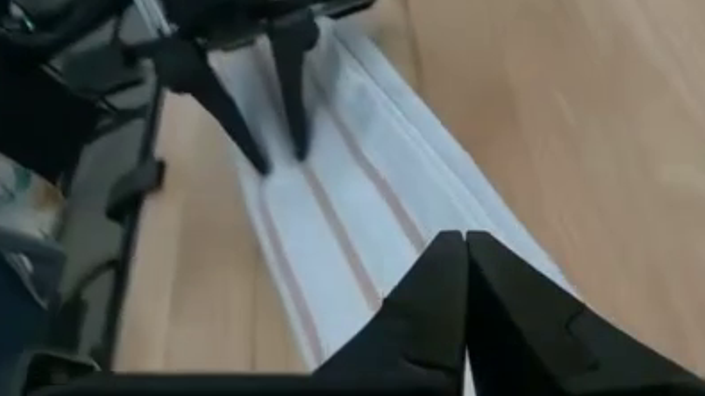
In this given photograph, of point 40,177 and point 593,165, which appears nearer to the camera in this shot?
point 593,165

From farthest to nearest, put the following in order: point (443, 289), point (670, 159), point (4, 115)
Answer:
1. point (4, 115)
2. point (670, 159)
3. point (443, 289)

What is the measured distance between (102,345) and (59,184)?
86.31 inches

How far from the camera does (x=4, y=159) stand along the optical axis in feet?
7.310

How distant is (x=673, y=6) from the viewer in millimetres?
252

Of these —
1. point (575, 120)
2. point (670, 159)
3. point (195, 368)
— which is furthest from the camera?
point (195, 368)

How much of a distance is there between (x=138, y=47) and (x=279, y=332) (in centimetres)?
17.3

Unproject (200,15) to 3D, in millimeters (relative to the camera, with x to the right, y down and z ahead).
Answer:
(-76, -93, 296)

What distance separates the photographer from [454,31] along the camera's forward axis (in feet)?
1.080

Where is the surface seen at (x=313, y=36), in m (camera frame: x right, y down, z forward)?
(-0.022, -0.095, 0.336)

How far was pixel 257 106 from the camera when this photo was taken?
0.399 metres

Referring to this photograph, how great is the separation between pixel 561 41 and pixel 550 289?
23.7 centimetres

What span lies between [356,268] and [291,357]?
0.053 metres

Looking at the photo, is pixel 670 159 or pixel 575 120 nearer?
pixel 670 159

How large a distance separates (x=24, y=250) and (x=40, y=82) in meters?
1.306

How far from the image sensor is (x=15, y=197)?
218.8cm

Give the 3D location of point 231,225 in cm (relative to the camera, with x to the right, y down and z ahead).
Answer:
(-7.3, 1.6, 36.7)

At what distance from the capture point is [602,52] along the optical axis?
26.5cm

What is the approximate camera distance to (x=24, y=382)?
330 millimetres

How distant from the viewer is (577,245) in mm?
234

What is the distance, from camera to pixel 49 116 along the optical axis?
2317mm

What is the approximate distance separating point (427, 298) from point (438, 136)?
0.758ft
